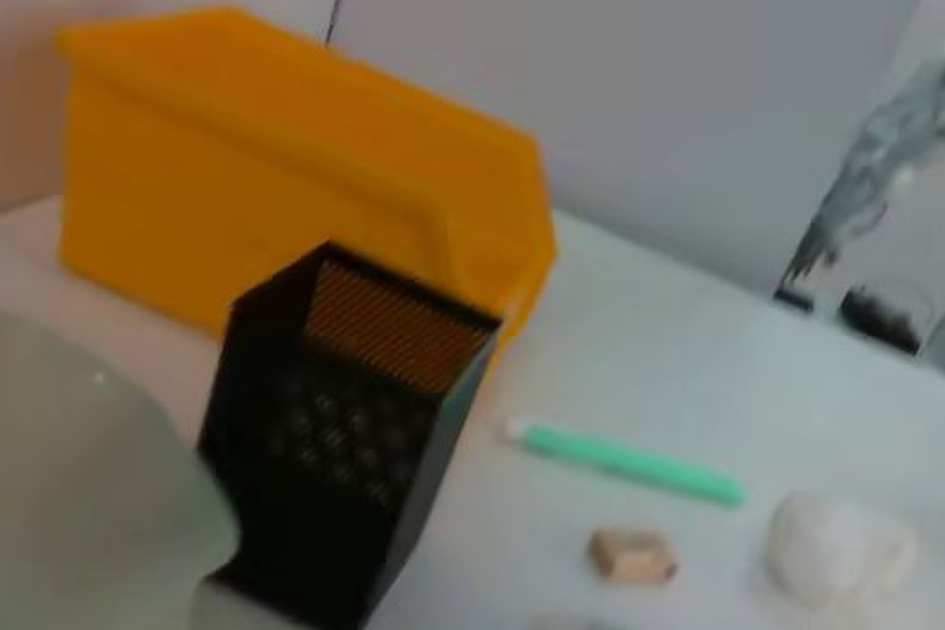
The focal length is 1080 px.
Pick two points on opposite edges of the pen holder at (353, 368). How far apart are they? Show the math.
Actual size ≈ 12.2 cm
Edge pixels: (256, 598), (386, 271)
Size in the image = sqrt((386 - 256)^2 + (598 - 271)^2) = 352 px
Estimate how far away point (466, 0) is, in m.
0.843
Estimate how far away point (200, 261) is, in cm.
49.2
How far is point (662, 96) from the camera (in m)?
0.823
